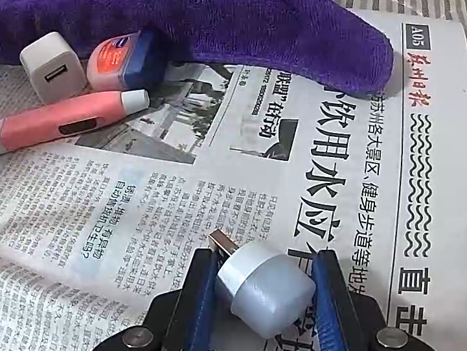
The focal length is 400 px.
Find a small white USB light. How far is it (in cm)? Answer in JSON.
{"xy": [264, 290], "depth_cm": 10.1}
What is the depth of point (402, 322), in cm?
11.2
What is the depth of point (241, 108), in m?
0.17
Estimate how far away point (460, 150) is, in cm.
14.9
